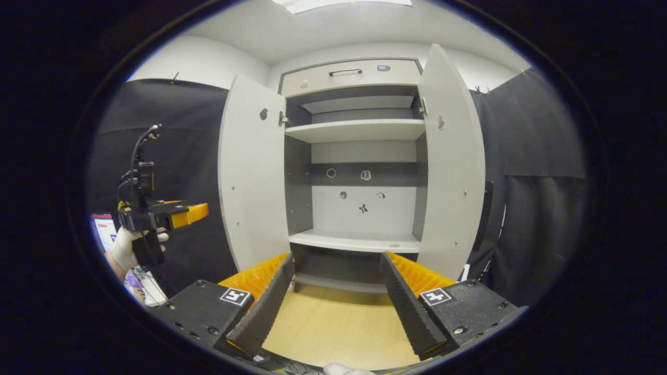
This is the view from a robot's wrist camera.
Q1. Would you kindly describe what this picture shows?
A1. A fisheye view shows a gripper with black and orange jaws facing an open cabinet with shelves, with black curtains on both sides and another gripper device held at the left.

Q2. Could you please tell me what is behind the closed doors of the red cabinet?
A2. The cabinet is actually white and grey, and its doors are open, showing mostly empty shelves.

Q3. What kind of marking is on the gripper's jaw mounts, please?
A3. Black-and-white square marker tags

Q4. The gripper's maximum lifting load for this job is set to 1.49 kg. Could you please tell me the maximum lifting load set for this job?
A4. The maximum lifting load is set to 1.49 kg.

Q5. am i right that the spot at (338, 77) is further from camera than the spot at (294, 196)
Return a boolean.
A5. False

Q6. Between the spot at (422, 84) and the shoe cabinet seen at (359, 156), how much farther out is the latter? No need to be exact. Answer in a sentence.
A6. Along the optical axis, the shoe cabinet seen at (359, 156) is offset behind the spot at (422, 84) by 43 cm.

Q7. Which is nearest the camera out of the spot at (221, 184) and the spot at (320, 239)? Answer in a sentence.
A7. In this photo, of the spot at (221, 184) and the spot at (320, 239), the one closer to the camera is the spot at (221, 184).

